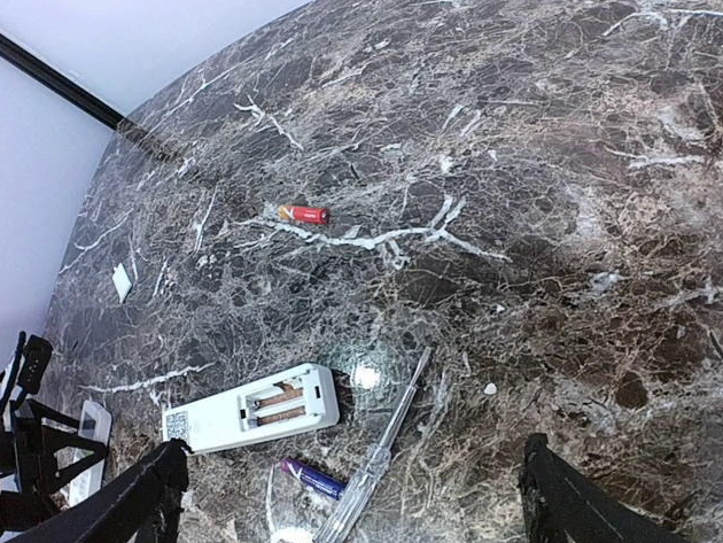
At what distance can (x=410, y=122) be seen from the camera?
0.27m

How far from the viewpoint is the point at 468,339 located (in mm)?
194

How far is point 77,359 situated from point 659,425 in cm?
58.7

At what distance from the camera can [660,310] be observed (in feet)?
0.49

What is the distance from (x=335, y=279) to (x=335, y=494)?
0.13 metres

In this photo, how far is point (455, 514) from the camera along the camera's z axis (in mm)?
163

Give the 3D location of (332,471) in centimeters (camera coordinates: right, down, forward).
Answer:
(-1.6, 11.3, 20.3)

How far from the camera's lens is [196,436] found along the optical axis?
0.767 feet

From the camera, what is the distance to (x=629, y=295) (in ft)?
0.52

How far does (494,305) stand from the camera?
193 mm

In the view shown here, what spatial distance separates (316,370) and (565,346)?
0.13 meters

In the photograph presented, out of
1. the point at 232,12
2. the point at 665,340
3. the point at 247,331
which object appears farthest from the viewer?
the point at 232,12

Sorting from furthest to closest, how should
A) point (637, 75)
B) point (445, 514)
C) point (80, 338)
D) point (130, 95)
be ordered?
1. point (130, 95)
2. point (80, 338)
3. point (637, 75)
4. point (445, 514)

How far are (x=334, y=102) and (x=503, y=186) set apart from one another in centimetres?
17.7

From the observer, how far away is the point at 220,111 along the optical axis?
0.43 meters

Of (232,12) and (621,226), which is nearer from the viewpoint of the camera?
(621,226)

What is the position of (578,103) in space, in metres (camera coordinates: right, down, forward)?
(0.136, -0.104, 0.204)

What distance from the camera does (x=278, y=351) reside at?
252 millimetres

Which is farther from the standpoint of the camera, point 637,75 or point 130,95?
point 130,95

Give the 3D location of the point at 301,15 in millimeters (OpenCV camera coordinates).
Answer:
(-76, -329, 429)

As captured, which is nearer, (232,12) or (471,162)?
(471,162)

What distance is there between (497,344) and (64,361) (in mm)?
564

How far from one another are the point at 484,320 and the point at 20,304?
2.516ft
